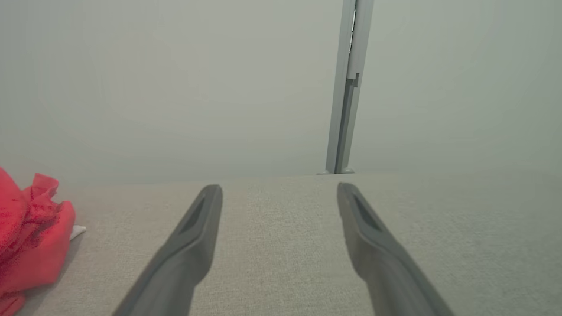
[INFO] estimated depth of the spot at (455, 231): 33.9 cm.
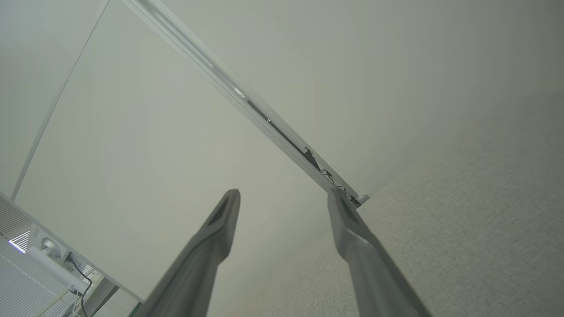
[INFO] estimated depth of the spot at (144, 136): 76.6 cm.
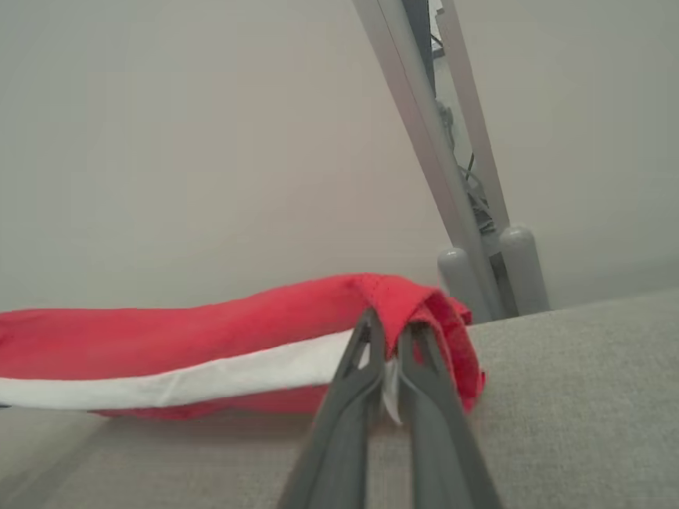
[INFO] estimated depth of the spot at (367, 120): 36.7 cm.
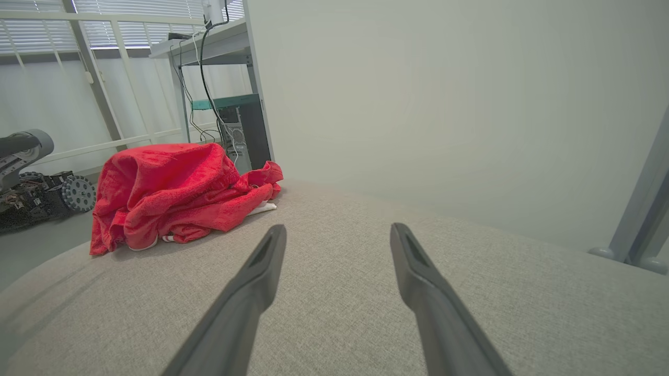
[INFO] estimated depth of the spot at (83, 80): 158.5 cm.
